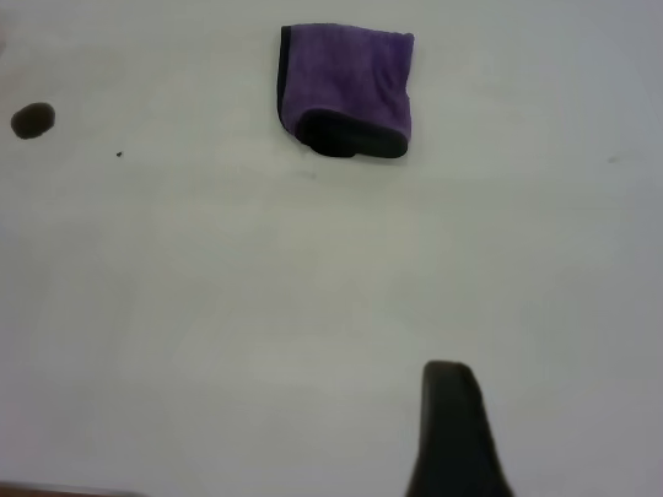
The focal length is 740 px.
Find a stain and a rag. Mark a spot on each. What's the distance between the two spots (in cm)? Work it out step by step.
Stain: pixel (33, 120), depth ≈ 59.7 cm
Rag: pixel (348, 88), depth ≈ 58.6 cm
Offset across the image ≈ 25.0 cm
Depth offset = 59.7 - 58.6 = 1.1 cm
Distance = √(offset across the image² + depth offset²) = √(25.0² + 1.1²) = 25.0 cm
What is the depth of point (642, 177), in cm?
55.1
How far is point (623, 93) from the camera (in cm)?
59.1
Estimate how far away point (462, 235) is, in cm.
53.1
